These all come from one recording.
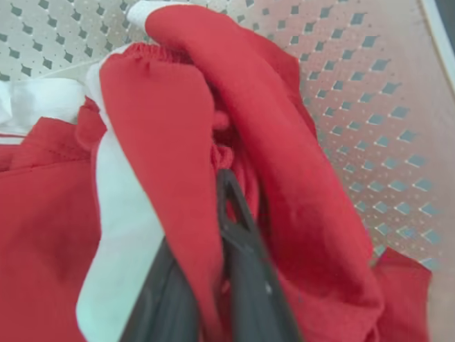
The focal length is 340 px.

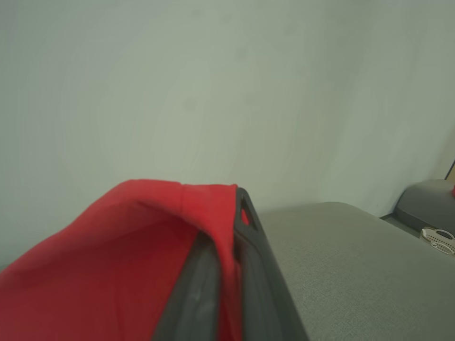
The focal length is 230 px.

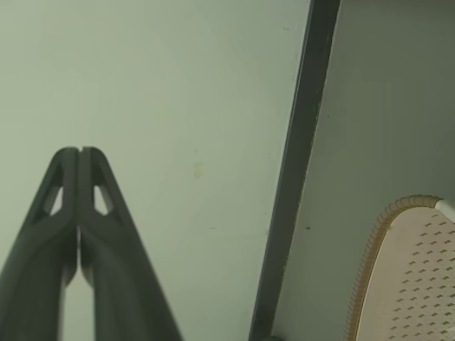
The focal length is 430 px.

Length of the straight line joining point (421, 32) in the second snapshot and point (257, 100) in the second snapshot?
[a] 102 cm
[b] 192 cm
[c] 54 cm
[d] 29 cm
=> [c]
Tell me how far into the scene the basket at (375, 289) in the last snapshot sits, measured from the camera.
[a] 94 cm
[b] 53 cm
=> [b]
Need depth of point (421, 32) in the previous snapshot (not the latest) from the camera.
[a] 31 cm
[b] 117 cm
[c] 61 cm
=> [c]
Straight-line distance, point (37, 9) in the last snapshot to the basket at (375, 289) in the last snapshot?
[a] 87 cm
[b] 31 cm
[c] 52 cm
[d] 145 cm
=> [c]
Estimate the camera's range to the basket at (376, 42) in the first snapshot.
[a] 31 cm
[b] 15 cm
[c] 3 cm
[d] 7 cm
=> [b]
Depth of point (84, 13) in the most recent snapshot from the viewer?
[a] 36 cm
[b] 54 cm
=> [b]
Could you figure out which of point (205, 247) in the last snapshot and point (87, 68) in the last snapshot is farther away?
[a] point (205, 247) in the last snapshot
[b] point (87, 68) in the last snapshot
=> [a]
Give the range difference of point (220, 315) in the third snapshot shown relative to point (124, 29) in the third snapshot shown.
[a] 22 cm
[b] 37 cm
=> [b]
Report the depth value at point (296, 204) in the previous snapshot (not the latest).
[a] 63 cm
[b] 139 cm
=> [a]
